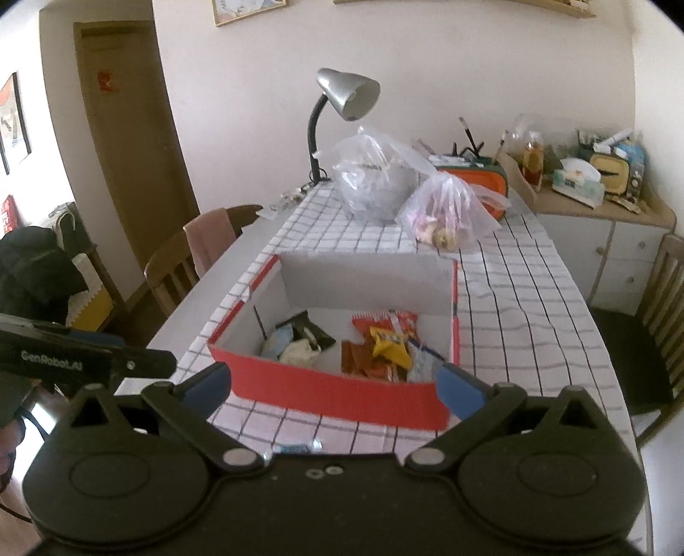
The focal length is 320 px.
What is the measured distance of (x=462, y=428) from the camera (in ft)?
0.212

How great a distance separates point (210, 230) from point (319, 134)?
1.646ft

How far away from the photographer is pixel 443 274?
42.7cm

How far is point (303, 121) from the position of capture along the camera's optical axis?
992 millimetres

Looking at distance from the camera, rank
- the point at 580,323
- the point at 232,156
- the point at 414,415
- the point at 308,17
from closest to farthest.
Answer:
the point at 414,415
the point at 580,323
the point at 308,17
the point at 232,156

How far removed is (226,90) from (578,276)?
1.347m

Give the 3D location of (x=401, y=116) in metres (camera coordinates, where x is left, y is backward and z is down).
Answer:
(-0.212, -0.919, -0.571)

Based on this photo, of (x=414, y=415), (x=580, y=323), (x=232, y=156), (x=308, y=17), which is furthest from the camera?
(x=232, y=156)

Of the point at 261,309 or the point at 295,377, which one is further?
the point at 261,309

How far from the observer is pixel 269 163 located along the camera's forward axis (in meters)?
1.109

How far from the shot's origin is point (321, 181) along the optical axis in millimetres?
972

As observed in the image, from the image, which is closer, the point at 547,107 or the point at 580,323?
the point at 580,323

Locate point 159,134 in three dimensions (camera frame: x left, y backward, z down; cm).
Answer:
(144.6, -207.8, -127.5)

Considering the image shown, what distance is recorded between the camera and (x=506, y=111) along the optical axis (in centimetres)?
81.5

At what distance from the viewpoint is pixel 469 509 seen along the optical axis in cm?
4.1

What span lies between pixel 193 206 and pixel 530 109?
102.83 inches

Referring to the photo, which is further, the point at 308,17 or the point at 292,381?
the point at 308,17

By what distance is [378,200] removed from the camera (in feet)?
2.351

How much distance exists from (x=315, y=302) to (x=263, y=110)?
841 millimetres

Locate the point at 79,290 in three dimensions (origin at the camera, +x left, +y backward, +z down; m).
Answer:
(1.427, -1.343, -0.007)

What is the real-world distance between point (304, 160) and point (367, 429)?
38.71 inches

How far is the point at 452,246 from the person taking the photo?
612 mm

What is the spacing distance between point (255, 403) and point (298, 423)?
0.068 m
